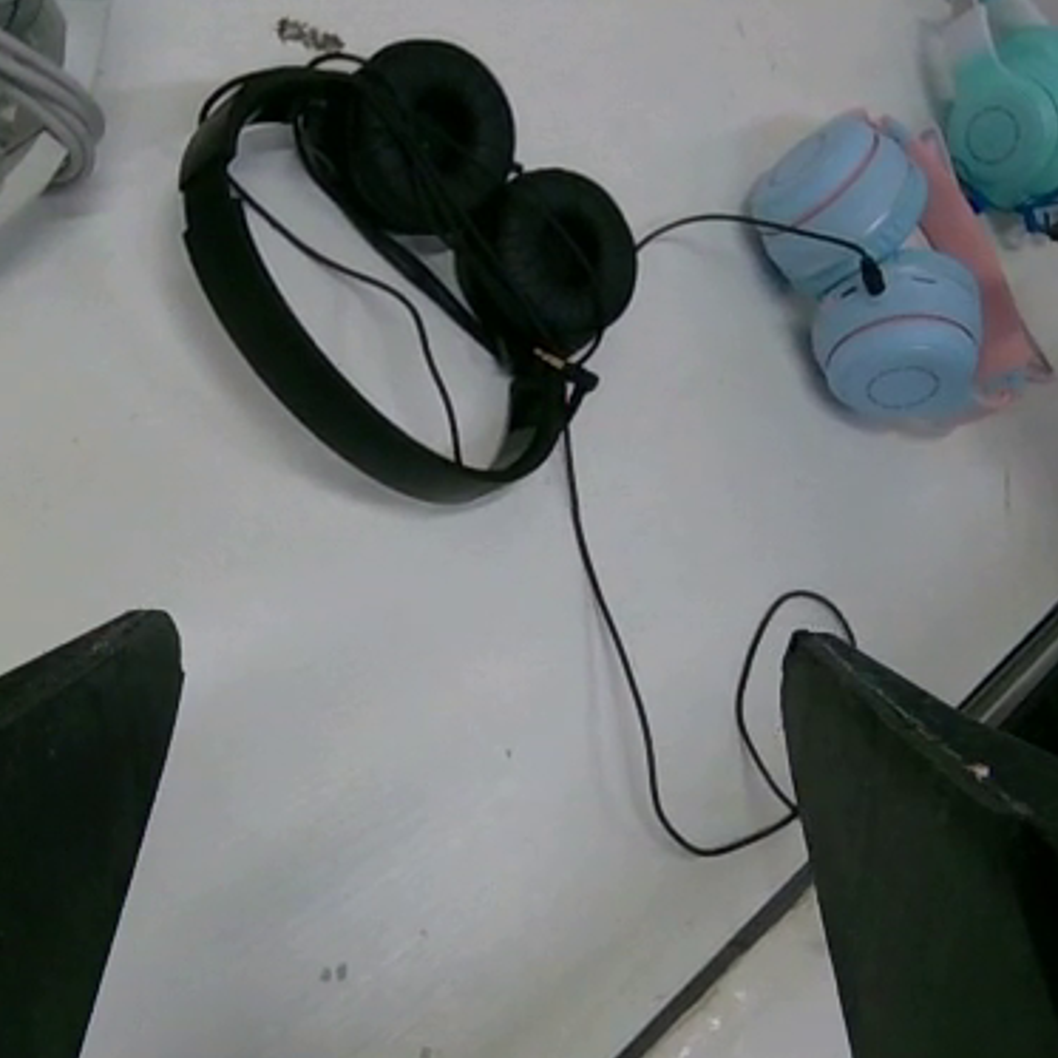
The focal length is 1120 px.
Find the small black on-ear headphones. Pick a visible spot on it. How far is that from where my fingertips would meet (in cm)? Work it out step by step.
Where the fingertips would meet: pixel (473, 642), depth ≈ 14.9 cm
Small black on-ear headphones: pixel (409, 137), depth ≈ 38.9 cm
Ahead = object depth − fingertip depth = 38.9 − 14.9 = 24.0 cm
Right of the fingertips ≈ -3.2 cm
Down from the fingertips ≈ -15.0 cm
Total distance = √(ahead² + right² + down²) = √(24.0² + (-3.2)² + (-15.0)²) = 28.5 cm
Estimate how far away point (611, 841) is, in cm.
40.7
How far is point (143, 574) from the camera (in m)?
0.333
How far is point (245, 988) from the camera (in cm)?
31.7
